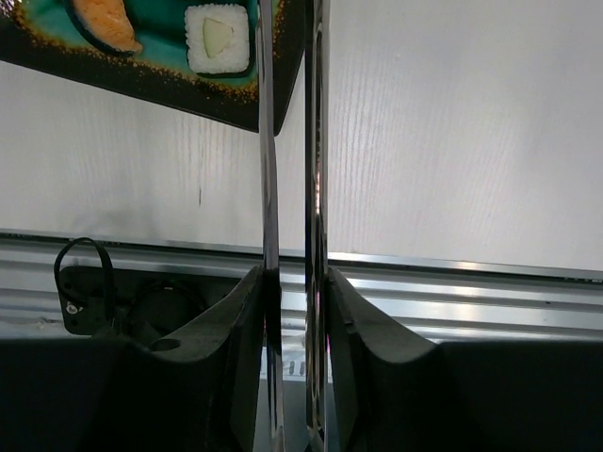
Query: Bucketing x into two bins where bin 0 is the left half, which does the part of the tray @ 40,38 fall in, column 1 or column 0?
Result: Column 0.
Query: If the tray @ 40,38 gets towed away from the middle of the image, which side goes last, right or left?
Result: Right.
